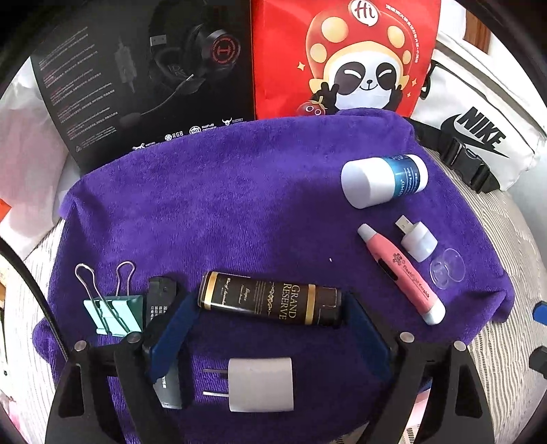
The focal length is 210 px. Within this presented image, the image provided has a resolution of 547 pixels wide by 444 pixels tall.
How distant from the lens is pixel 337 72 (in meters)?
0.15

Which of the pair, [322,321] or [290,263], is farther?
[290,263]

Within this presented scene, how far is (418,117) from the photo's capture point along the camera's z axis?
0.703ft

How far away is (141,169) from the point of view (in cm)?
14.5

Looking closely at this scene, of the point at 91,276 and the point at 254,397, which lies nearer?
the point at 254,397

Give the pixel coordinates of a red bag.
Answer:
[342, 51]

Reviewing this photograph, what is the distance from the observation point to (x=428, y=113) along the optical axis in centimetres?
19.9

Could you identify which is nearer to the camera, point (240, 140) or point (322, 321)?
point (322, 321)

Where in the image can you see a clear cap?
(446, 268)

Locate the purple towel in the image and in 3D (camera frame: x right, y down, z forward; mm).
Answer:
(239, 205), at (-22, -23, 151)

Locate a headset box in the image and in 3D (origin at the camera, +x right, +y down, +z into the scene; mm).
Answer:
(147, 79), at (-105, -137, 118)

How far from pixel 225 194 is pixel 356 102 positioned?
0.17 m

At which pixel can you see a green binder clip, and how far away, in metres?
(113, 314), 0.092 metres

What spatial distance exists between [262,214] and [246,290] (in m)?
0.06

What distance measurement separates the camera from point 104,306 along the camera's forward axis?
92 millimetres

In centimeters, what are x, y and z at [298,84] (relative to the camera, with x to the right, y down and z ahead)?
(2.7, -14.2, 15.6)

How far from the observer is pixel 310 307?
0.341ft

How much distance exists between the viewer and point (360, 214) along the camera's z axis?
146 millimetres

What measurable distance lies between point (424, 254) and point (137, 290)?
198mm

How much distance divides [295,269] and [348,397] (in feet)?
0.28

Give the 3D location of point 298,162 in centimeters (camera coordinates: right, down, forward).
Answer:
(2.5, -6.4, 17.0)

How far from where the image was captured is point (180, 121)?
0.552 feet

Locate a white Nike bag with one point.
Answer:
(479, 137)
